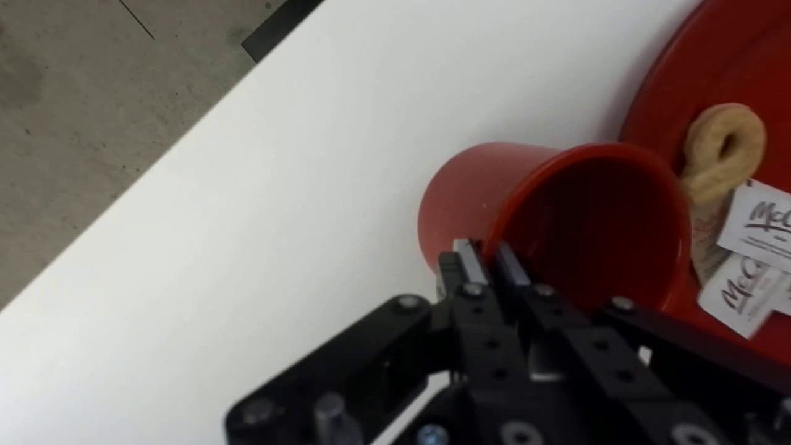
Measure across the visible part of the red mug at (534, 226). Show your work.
Physical size ≈ 12.3 cm
Opposite edges: (418, 225), (689, 228)
Size in pixels = √((689 - 418)² + (228 - 225)²) = 271 px
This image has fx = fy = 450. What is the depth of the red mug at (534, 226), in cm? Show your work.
Depth = focal length · physical size / size in pixels = 450 · 12.3 / 271 = 20.4 cm
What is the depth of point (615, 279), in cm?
19.7
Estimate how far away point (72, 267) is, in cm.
27.8
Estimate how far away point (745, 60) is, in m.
0.230
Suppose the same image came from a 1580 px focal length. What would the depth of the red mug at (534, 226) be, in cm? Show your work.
Depth = focal length · physical size / size in pixels = 1580 · 12.3 / 271 = 71.7 cm
